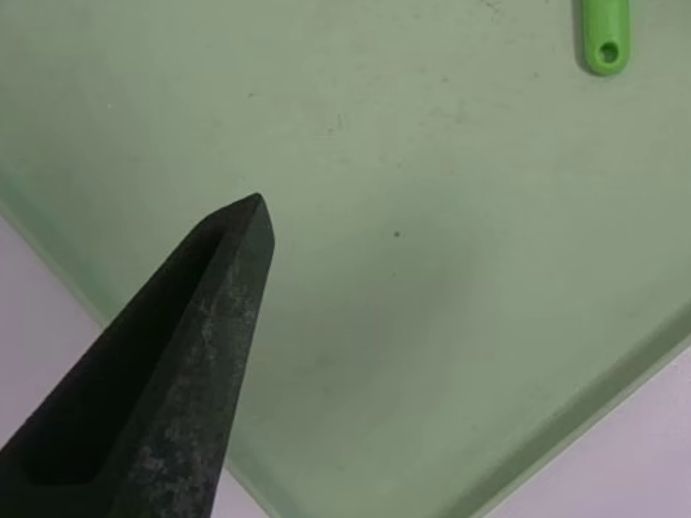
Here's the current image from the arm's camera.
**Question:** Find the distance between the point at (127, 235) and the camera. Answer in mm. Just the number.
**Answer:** 292

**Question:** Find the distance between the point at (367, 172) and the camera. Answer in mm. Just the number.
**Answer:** 274

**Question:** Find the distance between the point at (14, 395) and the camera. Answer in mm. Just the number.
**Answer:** 307

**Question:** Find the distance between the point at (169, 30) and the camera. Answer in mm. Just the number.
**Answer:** 285

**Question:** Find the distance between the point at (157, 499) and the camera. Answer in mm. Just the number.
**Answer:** 87

